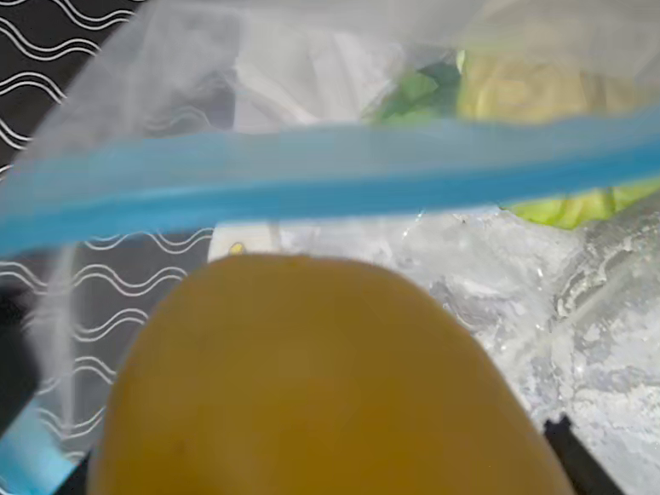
### Which sits closer to the camera, pixel (160, 478) or pixel (31, 350), in this frame? Reply in plain English.
Closer: pixel (160, 478)

### Q: distance between pixel (636, 285) and pixel (431, 451)? No need to be exact. Reply in plain English.
About 0.23 m apart.

### Estimate depth: pixel (431, 451). No need to be exact. Reply in plain English.
0.07 m from the camera.

